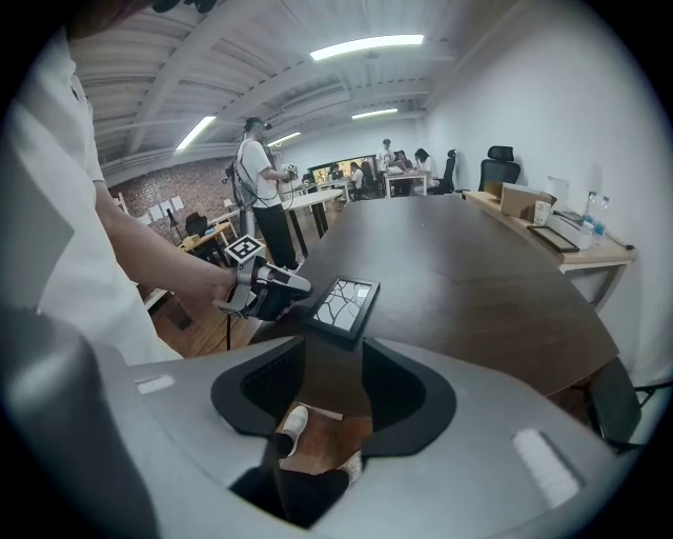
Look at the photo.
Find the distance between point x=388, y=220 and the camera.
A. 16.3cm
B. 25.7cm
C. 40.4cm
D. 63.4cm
D.
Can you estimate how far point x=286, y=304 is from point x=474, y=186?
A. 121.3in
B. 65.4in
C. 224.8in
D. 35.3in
A.
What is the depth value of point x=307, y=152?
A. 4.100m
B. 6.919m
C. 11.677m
A.
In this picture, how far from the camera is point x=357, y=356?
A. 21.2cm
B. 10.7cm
A.
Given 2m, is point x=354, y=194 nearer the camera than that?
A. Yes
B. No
B.
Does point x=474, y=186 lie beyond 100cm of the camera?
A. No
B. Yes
B.
